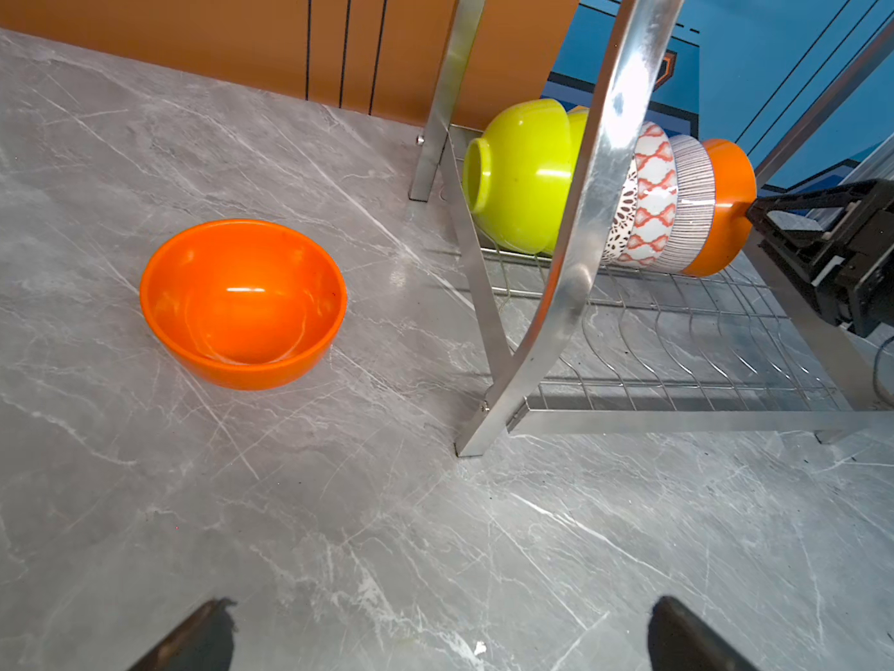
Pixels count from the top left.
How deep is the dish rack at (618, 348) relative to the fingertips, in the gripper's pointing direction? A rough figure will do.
32 cm.
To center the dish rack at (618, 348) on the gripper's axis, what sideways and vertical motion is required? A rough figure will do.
17 cm to the right, 7 cm down.
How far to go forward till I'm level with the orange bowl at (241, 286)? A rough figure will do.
22 cm.
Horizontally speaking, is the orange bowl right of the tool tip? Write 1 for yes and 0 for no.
0
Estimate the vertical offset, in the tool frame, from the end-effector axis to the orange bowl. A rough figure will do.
1 cm up.
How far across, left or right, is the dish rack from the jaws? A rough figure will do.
17 cm to the right.
